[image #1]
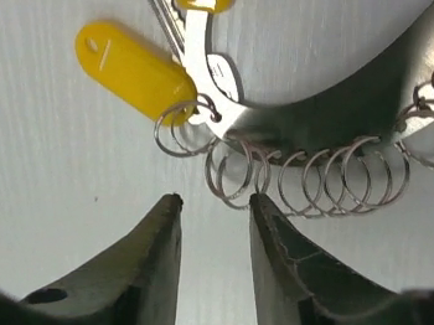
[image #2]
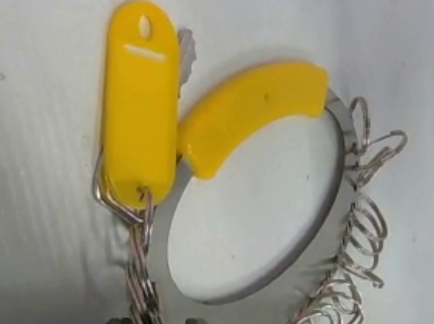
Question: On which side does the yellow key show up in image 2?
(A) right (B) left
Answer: (B)

